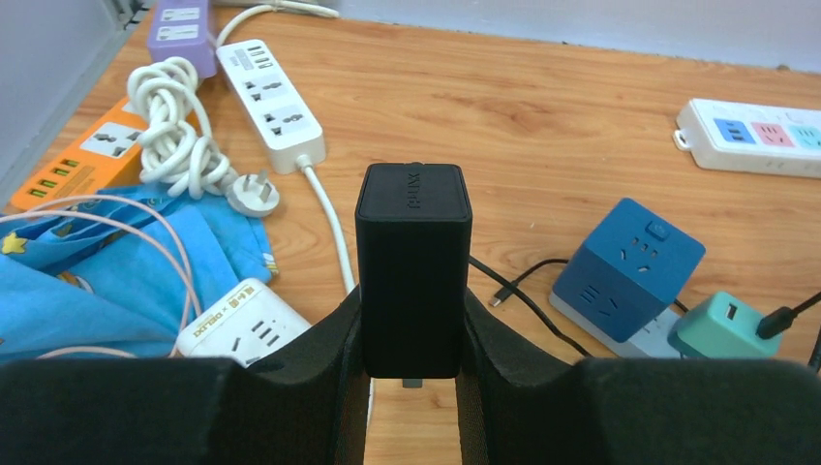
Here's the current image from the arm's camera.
x, y, z in centimetres of the plug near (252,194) relative to the camera (x right, y down, z forward)?
=> (-12.6, -3.2, 31.7)
